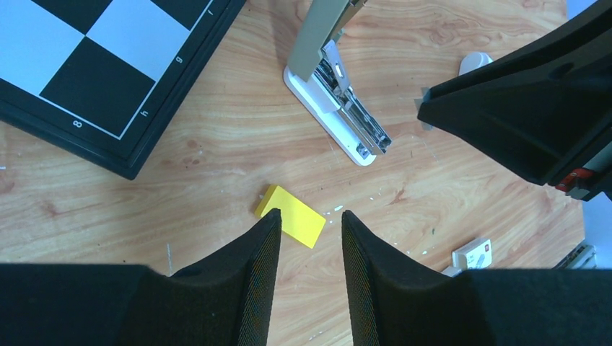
Is the chessboard at pixel [105, 58] left or right of the robot hand?
=> Left.
How far are the tips of the gripper jaws from the yellow block at pixel [302, 220]?
=> 0.077 m.
Distance from the jaw tips to the chessboard at pixel [105, 58] along the approach axis?
=> 0.058 m.
